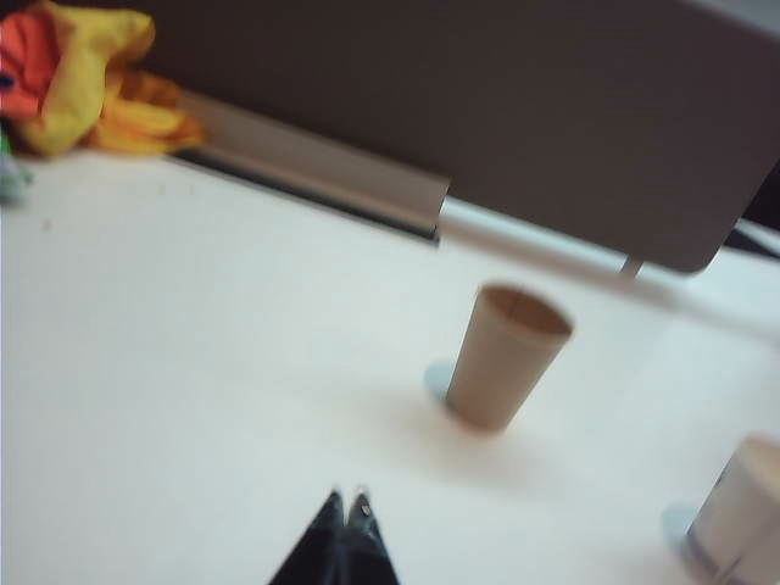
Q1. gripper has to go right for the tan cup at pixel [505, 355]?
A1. Yes

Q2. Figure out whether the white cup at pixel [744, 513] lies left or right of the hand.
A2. Right

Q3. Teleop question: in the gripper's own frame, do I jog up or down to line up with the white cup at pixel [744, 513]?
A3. Down

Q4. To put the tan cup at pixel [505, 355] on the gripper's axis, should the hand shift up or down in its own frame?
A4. Down

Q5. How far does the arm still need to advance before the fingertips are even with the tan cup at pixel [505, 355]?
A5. Approximately 243 mm

